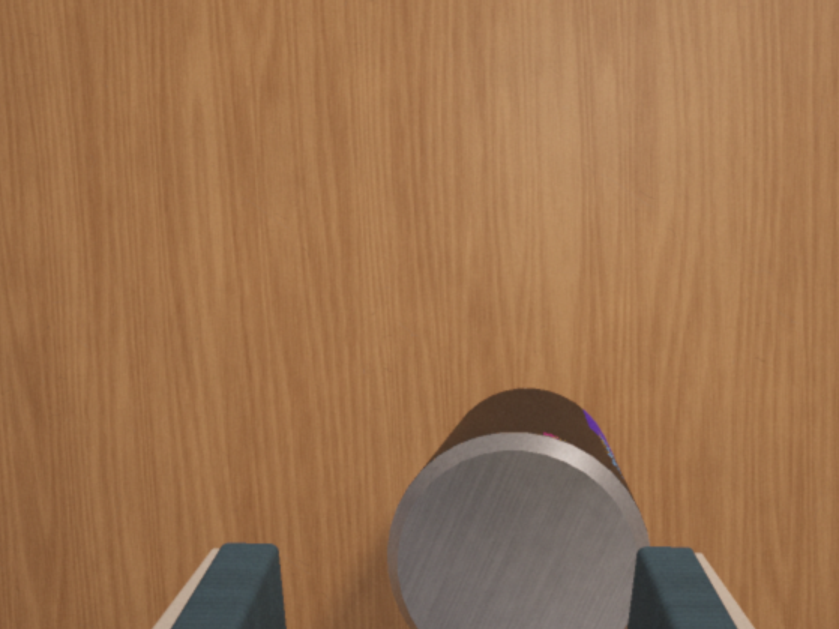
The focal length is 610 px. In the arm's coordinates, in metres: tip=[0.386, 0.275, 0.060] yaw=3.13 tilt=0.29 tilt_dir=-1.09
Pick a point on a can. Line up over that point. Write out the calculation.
Can: pixel (518, 545)
Spot straight below the gripper: (489, 490)
Gap right in the picture ≈ 0.008 m
Gap up in the picture ≈ -0.015 m
Picture right, in the arm's axes = (cos(yaw), sin(yaw)) = (cos(3.13), sin(3.13)) = (-1.000, 0.012)
Picture up, in the arm's axes = (-sin(yaw), cos(yaw)) = (-0.012, -1.000)
Move = gap right · picture right + gap up · picture up = 0.008 · (-1.000, 0.012) + (-0.015) · (-0.012, -1.000) = (-0.008, 0.015) m
Target = tip + move = (0.386, 0.275) + (-0.008, 0.015) = (0.378, 0.290) m
Length of the move = √((-0.008)² + 0.015²) = 0.017 m
Lined up before the move (within 0.02 m)? 0.017 < 0.02, so yes
